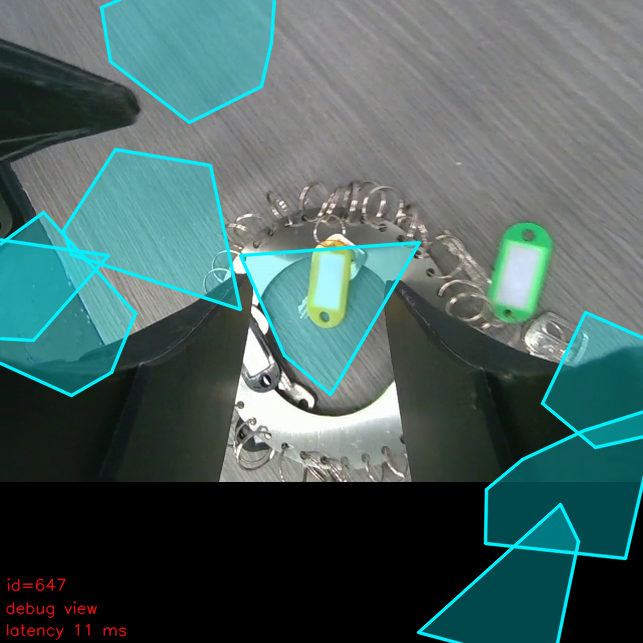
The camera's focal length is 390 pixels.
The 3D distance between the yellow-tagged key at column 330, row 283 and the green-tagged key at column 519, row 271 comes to 0.093 m.
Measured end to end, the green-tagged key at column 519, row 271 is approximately 0.049 m.
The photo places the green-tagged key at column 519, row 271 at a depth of 0.184 m.
